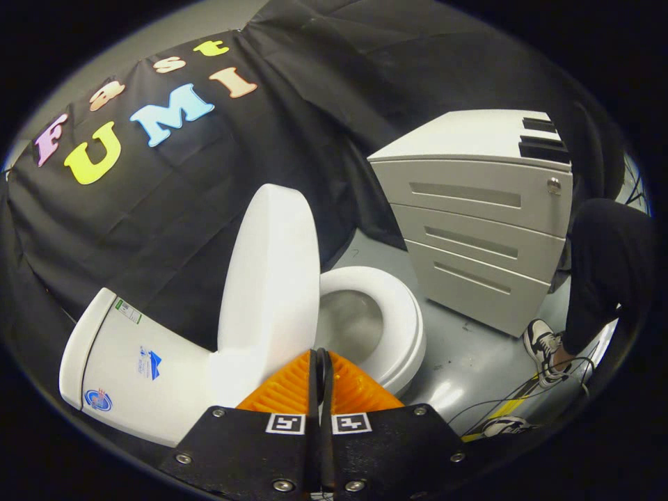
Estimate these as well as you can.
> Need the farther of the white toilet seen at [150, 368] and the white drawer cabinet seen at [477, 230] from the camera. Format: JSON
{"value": "white drawer cabinet"}
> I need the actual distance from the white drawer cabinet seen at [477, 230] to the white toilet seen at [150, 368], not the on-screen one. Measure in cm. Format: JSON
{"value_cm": 59.4}
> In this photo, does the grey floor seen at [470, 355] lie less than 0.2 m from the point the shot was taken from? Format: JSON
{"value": false}
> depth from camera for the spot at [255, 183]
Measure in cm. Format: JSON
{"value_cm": 89.2}
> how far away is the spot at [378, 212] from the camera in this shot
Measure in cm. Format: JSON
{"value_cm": 107.2}
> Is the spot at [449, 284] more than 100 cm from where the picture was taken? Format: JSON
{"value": false}
